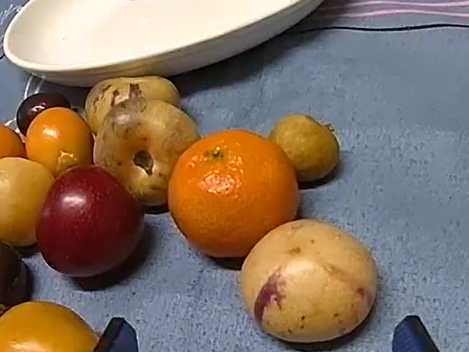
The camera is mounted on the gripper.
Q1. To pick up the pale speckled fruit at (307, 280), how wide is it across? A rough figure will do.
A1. 4 centimeters

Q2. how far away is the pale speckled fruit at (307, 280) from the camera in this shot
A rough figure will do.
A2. 13 centimeters

